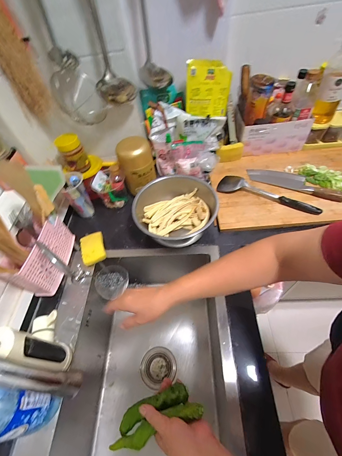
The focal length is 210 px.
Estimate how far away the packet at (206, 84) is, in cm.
66.8
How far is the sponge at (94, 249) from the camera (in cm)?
66.3
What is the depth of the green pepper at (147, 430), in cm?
36.0
